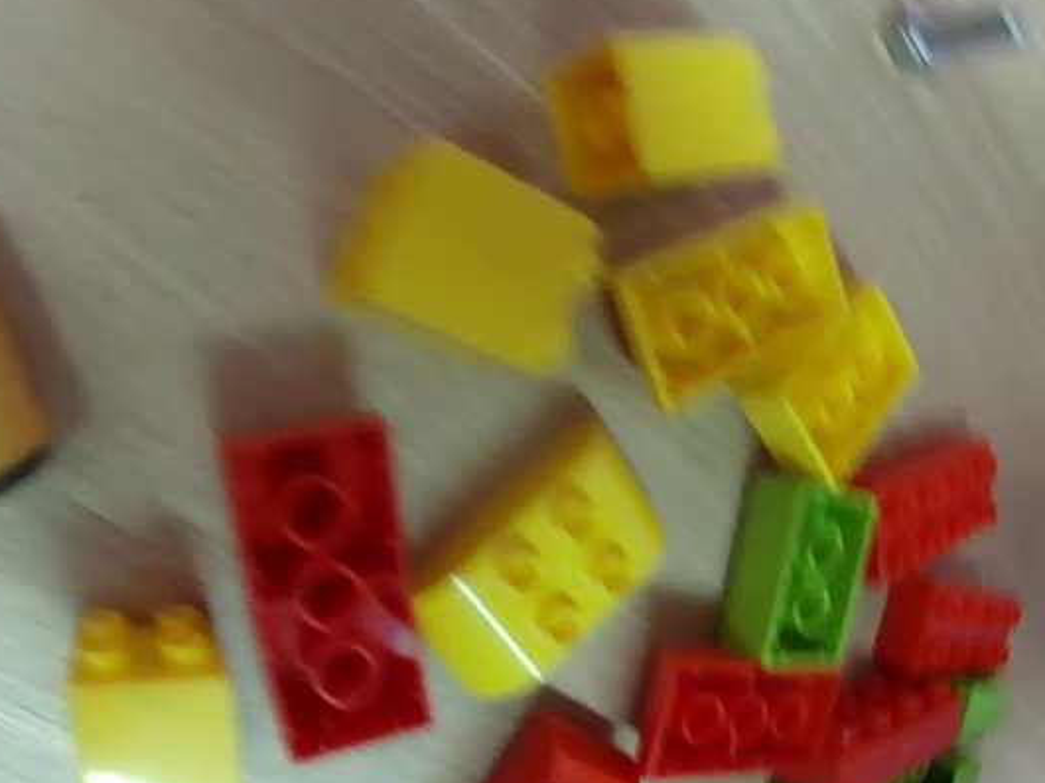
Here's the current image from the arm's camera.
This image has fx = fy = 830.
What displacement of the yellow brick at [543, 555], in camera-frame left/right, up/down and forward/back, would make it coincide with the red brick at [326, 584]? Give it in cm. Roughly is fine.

4 cm to the left, 0 cm down, 2 cm back

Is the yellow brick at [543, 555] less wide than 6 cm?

yes

